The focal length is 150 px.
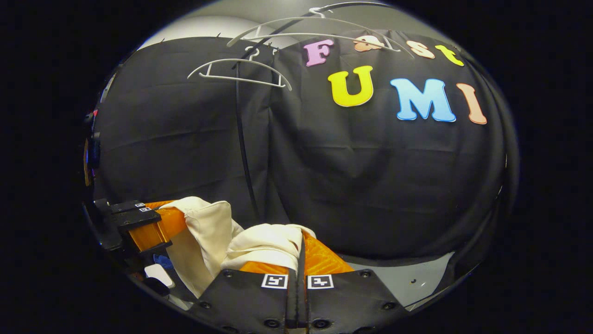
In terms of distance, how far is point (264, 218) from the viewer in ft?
3.796

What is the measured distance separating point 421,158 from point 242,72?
4.325 feet

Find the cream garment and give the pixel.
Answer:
(259, 241)

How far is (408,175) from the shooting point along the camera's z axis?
599 mm

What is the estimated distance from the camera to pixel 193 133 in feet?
2.454

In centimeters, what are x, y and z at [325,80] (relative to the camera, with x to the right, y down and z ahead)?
(17.9, -65.9, 79.3)

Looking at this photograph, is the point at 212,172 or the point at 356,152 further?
the point at 212,172

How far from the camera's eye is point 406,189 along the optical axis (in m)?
0.610

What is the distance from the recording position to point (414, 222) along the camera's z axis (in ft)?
1.918

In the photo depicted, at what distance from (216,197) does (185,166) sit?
327mm

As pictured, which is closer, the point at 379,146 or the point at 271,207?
the point at 379,146

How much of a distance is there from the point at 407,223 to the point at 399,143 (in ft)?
1.624

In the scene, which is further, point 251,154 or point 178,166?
point 251,154

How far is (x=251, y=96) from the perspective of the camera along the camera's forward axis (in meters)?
0.991

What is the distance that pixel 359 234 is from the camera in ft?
2.584

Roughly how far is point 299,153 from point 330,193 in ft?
1.127

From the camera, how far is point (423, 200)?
0.552 metres

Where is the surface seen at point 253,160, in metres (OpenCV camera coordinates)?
(-0.319, -0.084, 1.037)
